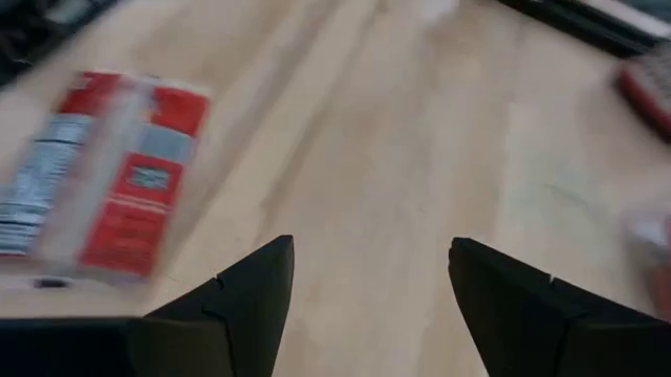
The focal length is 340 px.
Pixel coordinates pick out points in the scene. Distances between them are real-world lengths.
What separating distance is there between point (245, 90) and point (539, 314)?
1.011ft

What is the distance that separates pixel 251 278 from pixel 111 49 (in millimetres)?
333

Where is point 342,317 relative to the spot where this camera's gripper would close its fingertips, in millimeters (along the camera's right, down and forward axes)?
(-7, 73, 135)

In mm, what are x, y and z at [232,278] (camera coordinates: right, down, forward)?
(-23, 19, 74)

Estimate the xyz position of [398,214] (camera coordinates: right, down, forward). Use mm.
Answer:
(53, 20, 295)

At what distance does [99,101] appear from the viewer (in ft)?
0.910

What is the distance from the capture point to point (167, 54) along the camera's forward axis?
318 mm

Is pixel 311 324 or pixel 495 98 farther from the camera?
pixel 495 98

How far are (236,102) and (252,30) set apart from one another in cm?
10.1

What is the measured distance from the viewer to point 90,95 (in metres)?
0.278

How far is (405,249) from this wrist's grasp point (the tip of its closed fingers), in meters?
0.180

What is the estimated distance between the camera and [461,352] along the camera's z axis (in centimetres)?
25.2

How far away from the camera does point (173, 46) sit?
32.5 centimetres

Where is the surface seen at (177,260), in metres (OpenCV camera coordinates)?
(-0.112, 0.049, 0.237)

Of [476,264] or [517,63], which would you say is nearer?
[476,264]

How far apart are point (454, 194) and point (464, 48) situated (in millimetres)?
224

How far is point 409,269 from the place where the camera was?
0.896 feet

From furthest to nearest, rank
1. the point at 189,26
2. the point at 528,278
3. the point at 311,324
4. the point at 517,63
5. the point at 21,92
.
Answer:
the point at 517,63 > the point at 189,26 > the point at 21,92 > the point at 311,324 > the point at 528,278

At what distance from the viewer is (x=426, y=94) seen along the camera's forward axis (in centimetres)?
37.5

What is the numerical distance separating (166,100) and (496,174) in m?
0.320

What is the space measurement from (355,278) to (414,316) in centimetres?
5.3

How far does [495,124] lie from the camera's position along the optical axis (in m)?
0.378

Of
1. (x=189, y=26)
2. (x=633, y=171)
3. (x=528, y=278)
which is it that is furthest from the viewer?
(x=633, y=171)

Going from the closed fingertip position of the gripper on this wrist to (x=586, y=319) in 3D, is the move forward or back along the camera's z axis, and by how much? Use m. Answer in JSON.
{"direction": "back", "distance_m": 0.052}

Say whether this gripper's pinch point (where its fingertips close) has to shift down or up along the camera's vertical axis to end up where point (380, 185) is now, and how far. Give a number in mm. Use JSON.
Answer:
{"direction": "up", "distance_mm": 23}

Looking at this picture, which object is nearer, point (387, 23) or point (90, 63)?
point (90, 63)

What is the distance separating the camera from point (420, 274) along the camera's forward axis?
10.76 inches
